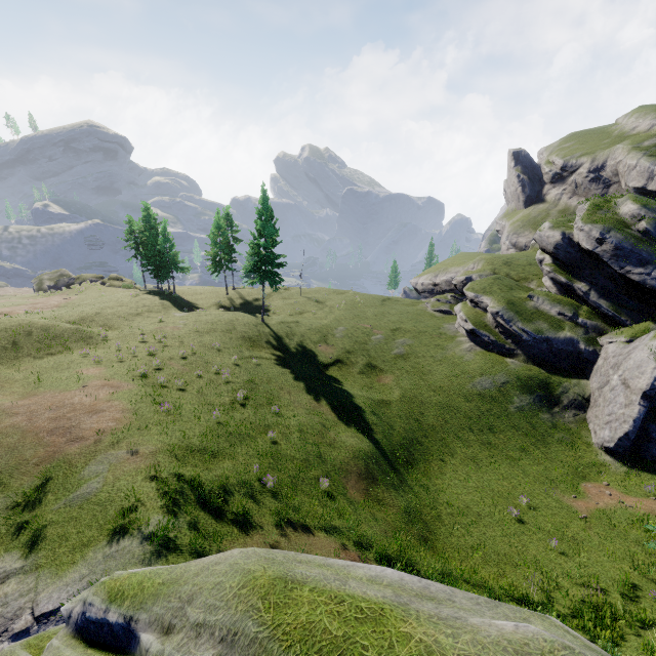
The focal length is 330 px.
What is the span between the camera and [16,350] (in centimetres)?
2559

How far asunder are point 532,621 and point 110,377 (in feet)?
84.3

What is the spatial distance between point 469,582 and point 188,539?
516 inches

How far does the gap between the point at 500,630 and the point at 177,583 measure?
291 centimetres

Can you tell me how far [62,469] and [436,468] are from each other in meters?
22.0

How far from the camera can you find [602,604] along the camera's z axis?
14266 mm

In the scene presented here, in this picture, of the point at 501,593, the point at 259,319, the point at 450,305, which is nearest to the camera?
the point at 501,593

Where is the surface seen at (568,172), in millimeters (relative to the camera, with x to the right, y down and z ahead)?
(41175, -26601, 56188)

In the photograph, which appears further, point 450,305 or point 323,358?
point 450,305

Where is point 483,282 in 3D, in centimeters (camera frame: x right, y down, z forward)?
(1870, -549, 3950)

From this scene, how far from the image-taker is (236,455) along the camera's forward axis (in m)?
17.6

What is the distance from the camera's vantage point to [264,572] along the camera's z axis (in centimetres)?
269

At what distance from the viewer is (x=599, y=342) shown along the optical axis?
2989 centimetres

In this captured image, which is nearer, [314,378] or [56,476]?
[56,476]

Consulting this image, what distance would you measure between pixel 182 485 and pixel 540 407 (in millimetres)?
28609

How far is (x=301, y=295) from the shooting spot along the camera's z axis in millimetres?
55781

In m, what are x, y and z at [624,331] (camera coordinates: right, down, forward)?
(25.84, 0.31, 28.56)

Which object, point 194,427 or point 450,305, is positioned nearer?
point 194,427

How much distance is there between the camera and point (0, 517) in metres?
12.6

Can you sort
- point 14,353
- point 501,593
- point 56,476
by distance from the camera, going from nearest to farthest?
point 56,476 → point 501,593 → point 14,353

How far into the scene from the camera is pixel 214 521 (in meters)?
12.9

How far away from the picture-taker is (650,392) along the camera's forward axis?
22.5 meters

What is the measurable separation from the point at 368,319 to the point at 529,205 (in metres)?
43.2
